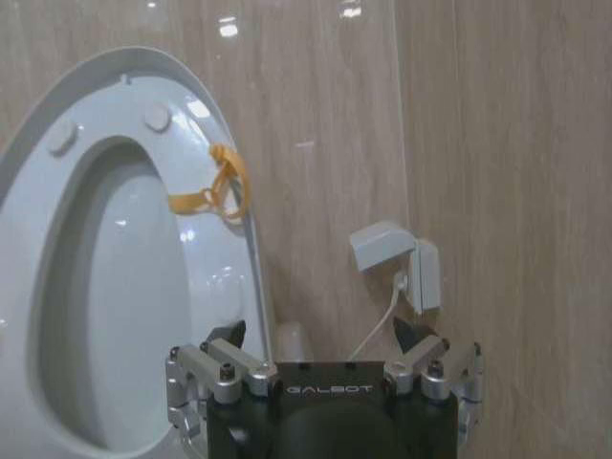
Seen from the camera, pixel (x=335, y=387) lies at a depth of 5.1 in.
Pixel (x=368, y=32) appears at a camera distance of 25.9 in.
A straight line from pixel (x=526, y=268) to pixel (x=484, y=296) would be 3.7 in long.
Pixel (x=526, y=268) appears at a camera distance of 13.4 in.
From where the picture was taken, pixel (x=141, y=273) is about 16.3 in away.
